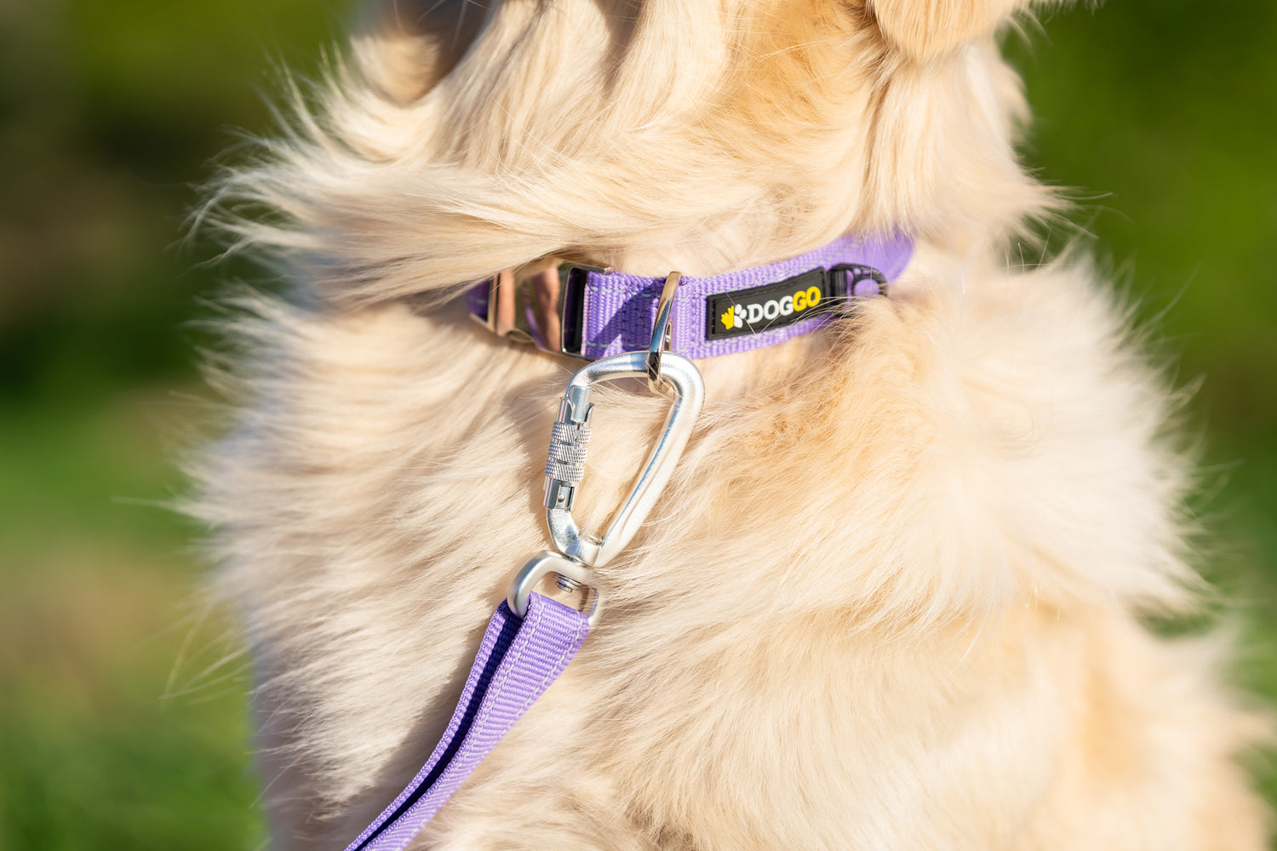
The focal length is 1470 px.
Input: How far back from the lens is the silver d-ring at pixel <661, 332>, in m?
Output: Somewhere near 0.442 m.
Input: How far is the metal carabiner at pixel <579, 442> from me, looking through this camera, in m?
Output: 0.435 m.
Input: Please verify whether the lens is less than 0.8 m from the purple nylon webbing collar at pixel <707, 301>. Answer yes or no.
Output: yes
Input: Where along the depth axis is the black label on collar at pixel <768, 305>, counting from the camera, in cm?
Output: Looks like 46.6 cm.
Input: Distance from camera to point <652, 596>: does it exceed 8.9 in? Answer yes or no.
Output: yes
